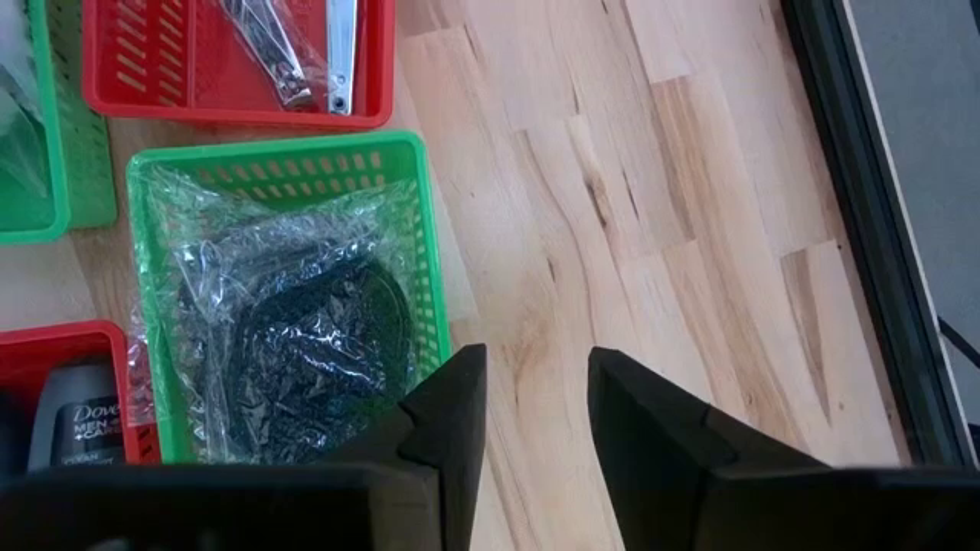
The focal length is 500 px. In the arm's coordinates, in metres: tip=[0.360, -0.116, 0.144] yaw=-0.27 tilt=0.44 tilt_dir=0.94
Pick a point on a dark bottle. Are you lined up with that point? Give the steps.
Dark bottle: at (84, 421)
Going straight down, the gripper lands at: (463, 327)
Offset right in the picture ≈ -0.162 m
Offset up in the picture ≈ -0.038 m
Picture right, in the arm's axes = (cos(yaw), sin(yaw)) = (cos(-0.27), sin(-0.27)) = (0.964, -0.267)
Picture up, in the arm's axes = (-sin(yaw), cos(yaw)) = (0.267, 0.964)
Move = offset right × picture right + offset up × picture up = -0.162 × (0.964, -0.267) + (-0.038) × (0.267, 0.964) = (-0.166, 0.007) m
New position = tip + move = (0.360, -0.116) + (-0.166, 0.007) = (0.194, -0.109) m
Length of the move = √((-0.166)² + 0.007²) = 0.166 m
Lined up (within 0.02 m)? 0.166 ≥ 0.02, so no
